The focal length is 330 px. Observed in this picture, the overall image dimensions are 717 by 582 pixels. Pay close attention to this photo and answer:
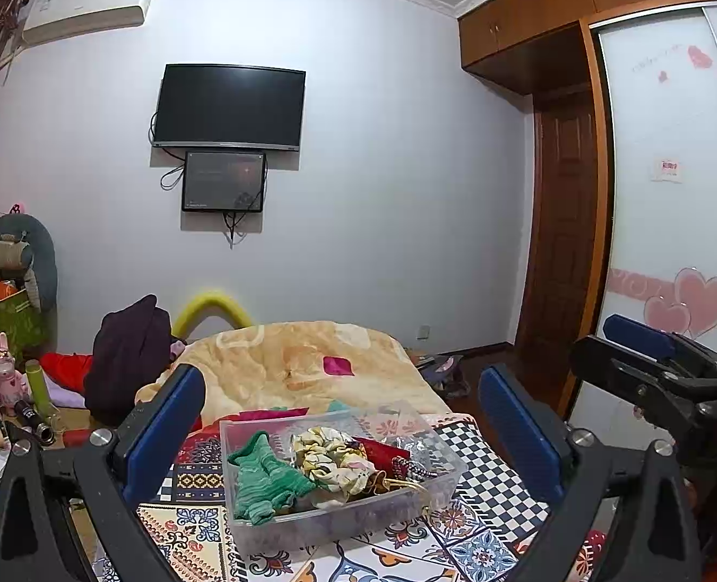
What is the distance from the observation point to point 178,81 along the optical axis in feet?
3.897

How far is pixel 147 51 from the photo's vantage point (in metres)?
1.116

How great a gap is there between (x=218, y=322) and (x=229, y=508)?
1.496 meters

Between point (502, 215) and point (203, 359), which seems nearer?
point (203, 359)

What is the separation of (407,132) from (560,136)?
116.9 cm

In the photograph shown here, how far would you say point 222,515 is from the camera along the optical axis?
0.981 ft

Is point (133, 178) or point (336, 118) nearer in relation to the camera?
point (133, 178)

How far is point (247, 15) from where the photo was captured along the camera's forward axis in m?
1.261

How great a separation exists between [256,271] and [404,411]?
53.56 inches

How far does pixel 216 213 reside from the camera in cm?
149.8

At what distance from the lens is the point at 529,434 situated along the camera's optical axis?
78mm

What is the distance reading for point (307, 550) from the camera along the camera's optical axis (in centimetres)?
27.2

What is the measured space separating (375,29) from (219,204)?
1403mm

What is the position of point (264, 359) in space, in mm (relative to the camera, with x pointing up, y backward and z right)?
(-195, -901, -264)

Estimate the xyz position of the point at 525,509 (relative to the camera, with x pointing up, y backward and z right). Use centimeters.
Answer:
(-28.5, -32.1, 21.9)

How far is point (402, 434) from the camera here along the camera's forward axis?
1.484 feet
